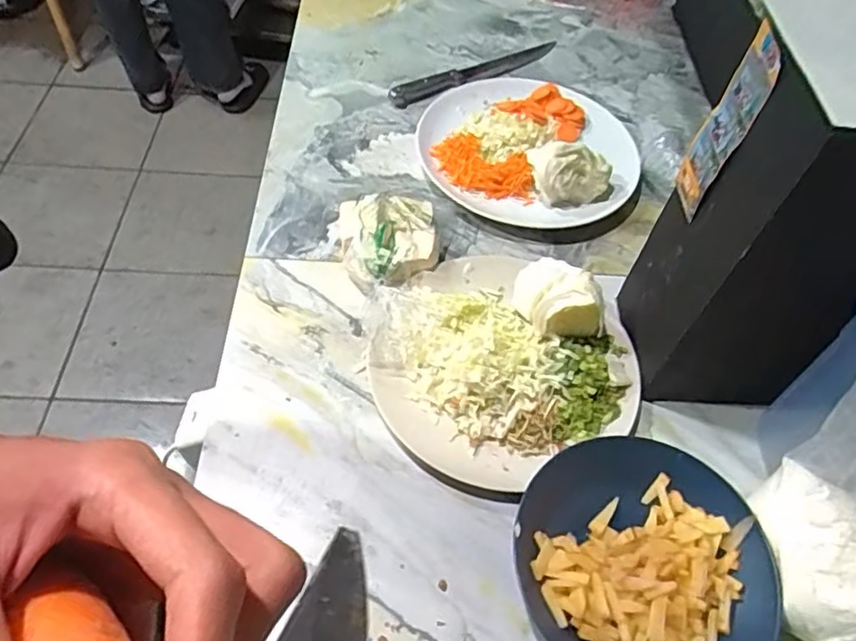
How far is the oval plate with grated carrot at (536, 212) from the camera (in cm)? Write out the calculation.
Edges: (417, 124), (638, 182)
Real span ~ 27.8 cm
Span in pixels = sqrt((638 - 417)**2 + (182 - 124)**2) = 228 px
Focal length ~ 640 px
Depth = focal length * real span / span in pixels = 640 * 27.8 / 228 = 78.0 cm
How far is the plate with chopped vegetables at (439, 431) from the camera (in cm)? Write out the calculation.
Edges: (367, 379), (642, 381)
Real span ~ 25.3 cm
Span in pixels = sqrt((642 - 367)**2 + (381 - 379)**2) = 275 px
Depth = focal length * real span / span in pixels = 640 * 25.3 / 275 = 58.9 cm
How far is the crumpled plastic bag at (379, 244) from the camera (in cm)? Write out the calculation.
Edges: (339, 252), (435, 225)
Real span ~ 10.5 cm
Span in pixels = sqrt((435 - 339)**2 + (252 - 225)**2) = 100 px
Depth = focal length * real span / span in pixels = 640 * 10.5 / 100 = 67.2 cm
